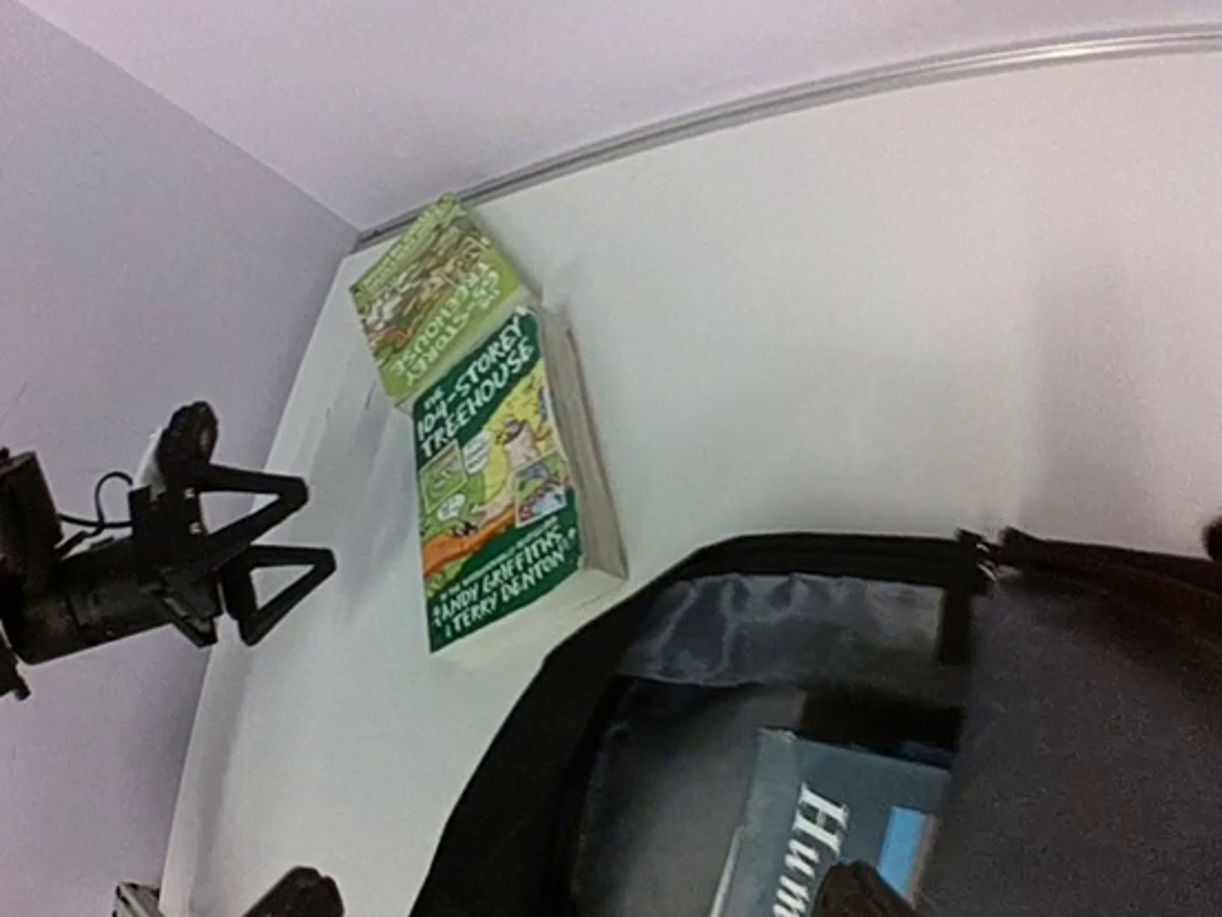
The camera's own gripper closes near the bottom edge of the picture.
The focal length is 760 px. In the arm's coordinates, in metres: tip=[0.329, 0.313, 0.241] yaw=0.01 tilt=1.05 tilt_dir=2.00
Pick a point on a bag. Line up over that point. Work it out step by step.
Bag: pixel (1141, 676)
Spot straight below the gripper: (894, 863)
Gap right in the image ~ 0.086 m
Gap up in the image ~ 0.039 m
Image right, in the arm's axes = (cos(yaw), sin(yaw)) = (cos(0.01), sin(0.01)) = (1.000, 0.010)
Image up, in the arm's axes = (-sin(yaw), cos(yaw)) = (-0.010, 1.000)
Move = gap right * image right + gap up * image up = 0.086 * (1.000, 0.010) + 0.039 * (-0.010, 1.000) = (0.086, 0.040) m
Goal = tip + move = (0.329, 0.313) + (0.086, 0.040) = (0.415, 0.353) m
Length of the move = sqrt(0.086**2 + 0.040**2) = 0.095 m
Lined up before the move (within 0.02 m)? 0.095 >= 0.02, so no
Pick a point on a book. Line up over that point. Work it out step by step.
Book: pixel (521, 537)
Spot straight below the gripper: (894, 863)
Gap right in the image ~ -0.193 m
Gap up in the image ~ 0.184 m
Image right, in the arm's axes = (cos(yaw), sin(yaw)) = (cos(0.01), sin(0.01)) = (1.000, 0.010)
Image up, in the arm's axes = (-sin(yaw), cos(yaw)) = (-0.010, 1.000)
Move = gap right * image right + gap up * image up = -0.193 * (1.000, 0.010) + 0.184 * (-0.010, 1.000) = (-0.195, 0.182) m
Goal = tip + move = (0.329, 0.313) + (-0.195, 0.182) = (0.134, 0.495) m
Length of the move = sqrt((-0.195)**2 + 0.182**2) = 0.267 m
Lined up before the move (within 0.02 m)? 0.267 >= 0.02, so no
